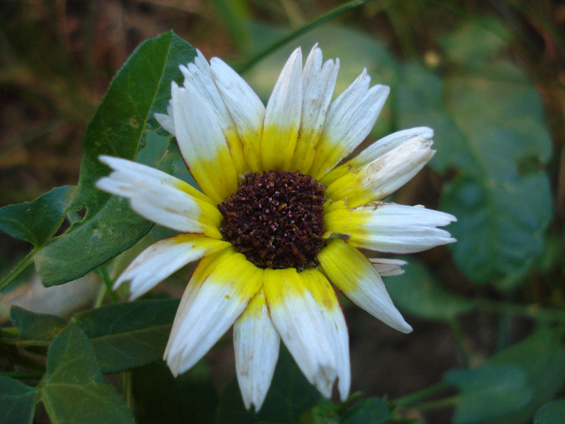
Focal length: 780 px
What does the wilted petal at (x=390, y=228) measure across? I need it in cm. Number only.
0.7
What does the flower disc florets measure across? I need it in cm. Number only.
1.5
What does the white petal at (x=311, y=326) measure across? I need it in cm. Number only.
0.8
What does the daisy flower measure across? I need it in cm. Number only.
5.0
